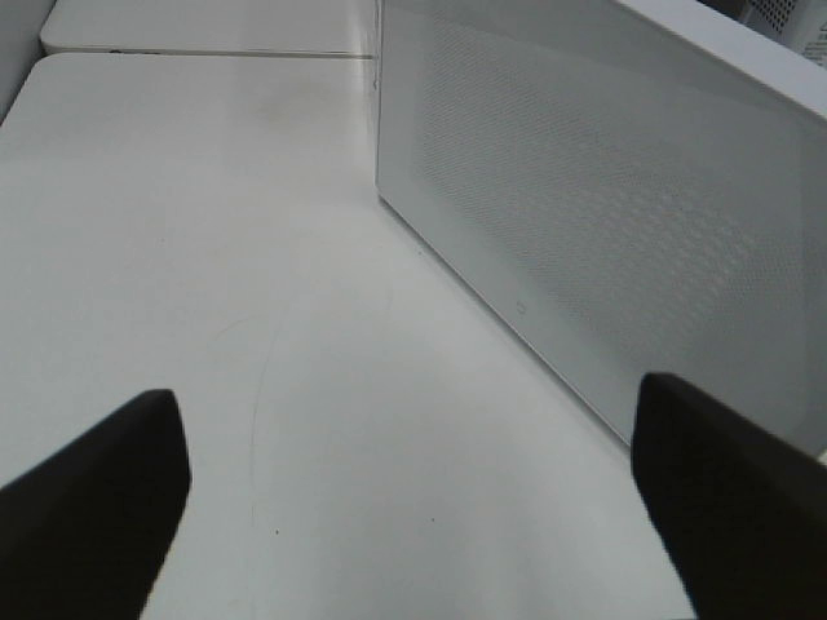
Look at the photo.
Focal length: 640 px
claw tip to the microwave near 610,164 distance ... 24.0 centimeters
